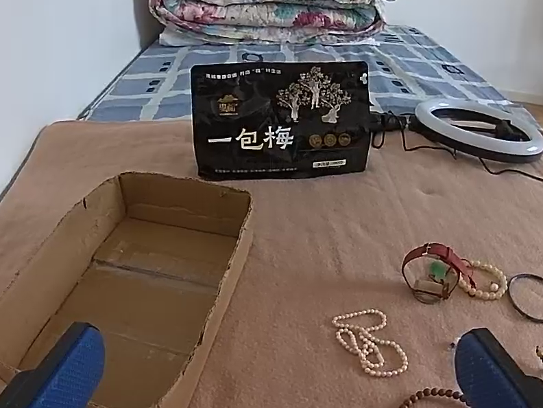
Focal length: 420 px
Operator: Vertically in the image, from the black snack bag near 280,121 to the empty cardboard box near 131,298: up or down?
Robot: down
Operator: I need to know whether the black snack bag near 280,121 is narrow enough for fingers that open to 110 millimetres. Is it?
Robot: No
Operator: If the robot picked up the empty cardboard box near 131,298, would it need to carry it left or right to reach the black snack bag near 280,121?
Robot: right
